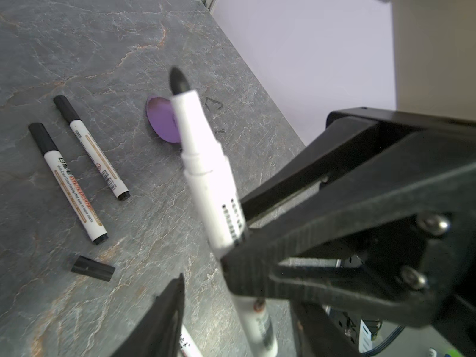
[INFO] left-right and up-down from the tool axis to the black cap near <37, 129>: 202 millimeters to the left, 34 millimeters up
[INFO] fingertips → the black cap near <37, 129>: 254 millimeters
